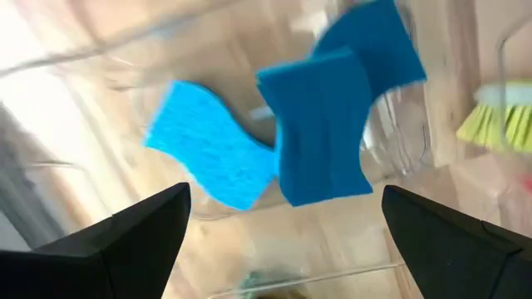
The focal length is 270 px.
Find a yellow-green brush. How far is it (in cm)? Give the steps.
Location: (479, 131)
Opposite edges: (494, 84), (494, 149)
Size in pixels = 149 − 84 = 65 px
Physical size ≈ 4.9 cm
Depth = focal length × physical size ÷ size in pixels = 270 × 4.9 ÷ 65 = 20.4 cm
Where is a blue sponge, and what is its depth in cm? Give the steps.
Location: (196, 133)
Opposite edges: (162, 106), (266, 187)
Size in pixels = √((266 − 162)² + (187 − 106)²) = 132 px
Physical size ≈ 10.0 cm
Depth = focal length × physical size ÷ size in pixels = 270 × 10.0 ÷ 132 = 20.5 cm
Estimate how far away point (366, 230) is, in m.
0.238
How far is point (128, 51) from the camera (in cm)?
20.4
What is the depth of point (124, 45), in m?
0.203
